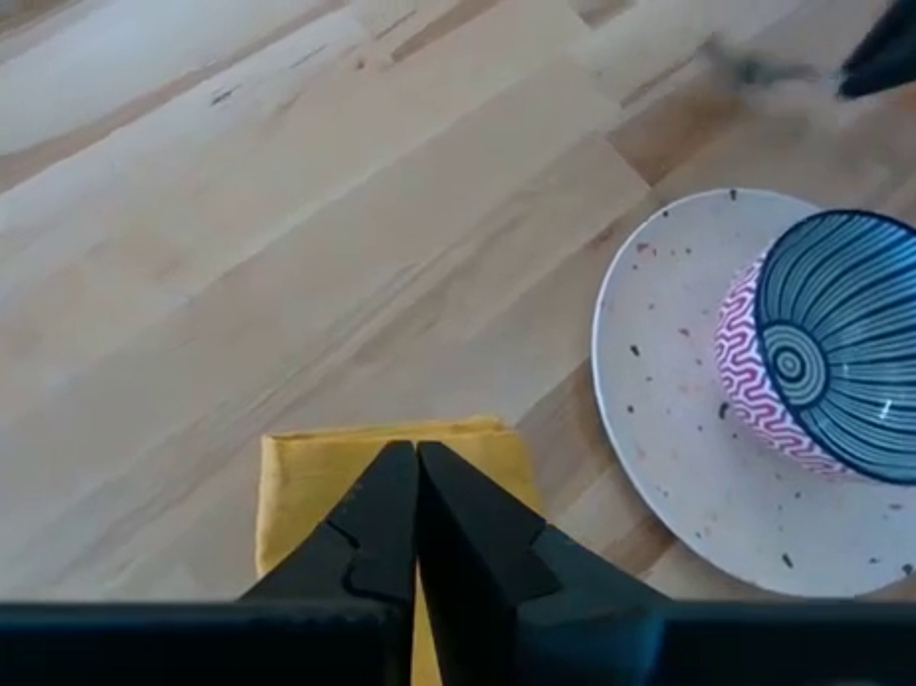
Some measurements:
[INFO] forward distance from the fingertips along the gripper's pointing direction to the blue-patterned bowl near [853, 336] (cm): 20.5
[INFO] required lateral move for the blue-patterned bowl: right
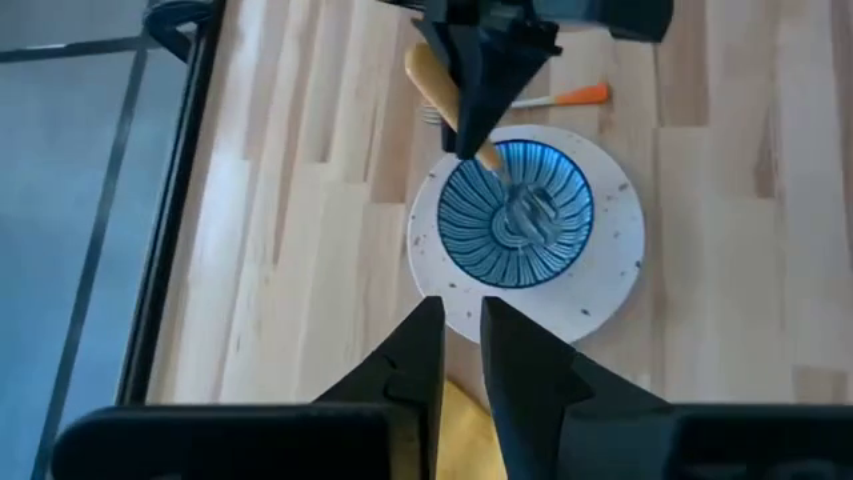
[INFO] forward distance from the fingertips along the gripper's pointing direction to the blue-patterned bowl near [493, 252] (cm): 25.3
[INFO] required lateral move for the blue-patterned bowl: right
